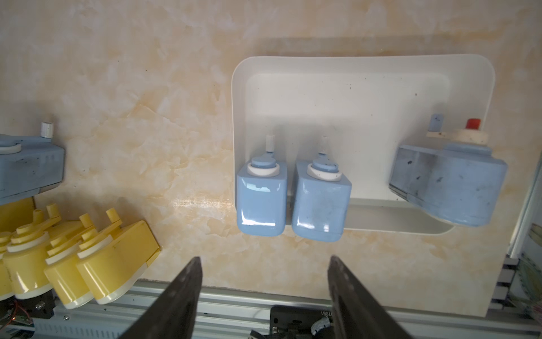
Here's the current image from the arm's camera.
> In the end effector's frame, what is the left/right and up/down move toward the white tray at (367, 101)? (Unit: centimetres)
12.8 cm to the right; 4.6 cm up
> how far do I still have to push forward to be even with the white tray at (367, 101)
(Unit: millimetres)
About 186 mm
